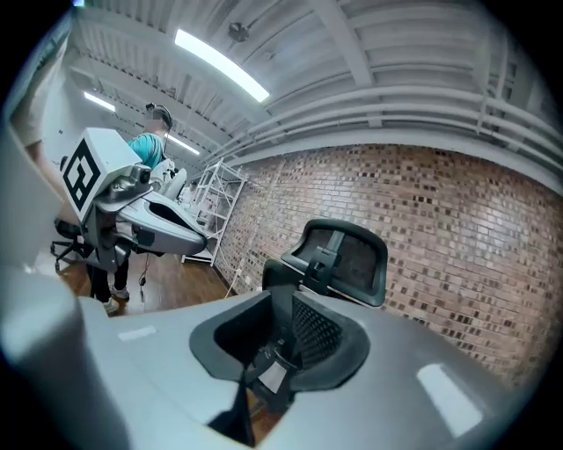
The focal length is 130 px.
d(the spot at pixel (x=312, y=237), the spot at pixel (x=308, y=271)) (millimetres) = 141
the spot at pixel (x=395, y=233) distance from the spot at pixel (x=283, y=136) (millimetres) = 2142
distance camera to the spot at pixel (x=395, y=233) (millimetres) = 864
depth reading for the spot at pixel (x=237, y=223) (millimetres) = 2260
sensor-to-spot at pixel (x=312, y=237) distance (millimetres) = 448
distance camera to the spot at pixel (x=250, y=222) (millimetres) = 2037
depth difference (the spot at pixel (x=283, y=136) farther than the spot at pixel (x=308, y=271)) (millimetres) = 1686
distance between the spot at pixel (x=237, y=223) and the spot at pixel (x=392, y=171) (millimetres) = 2274
